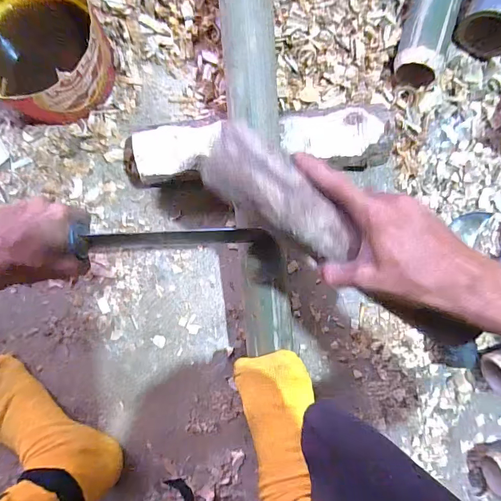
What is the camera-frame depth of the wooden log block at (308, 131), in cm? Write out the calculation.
Edges: (124, 155), (392, 134)
Physical size across the view ≈ 33.2 cm
Apparent size = √((392 − 124)² + (155 − 134)²) = 269 px
Focal length ≈ 370 px
Distance from the camera = focal length × physical size / apparent size = 370 × 33.2 / 269 = 45.7 cm
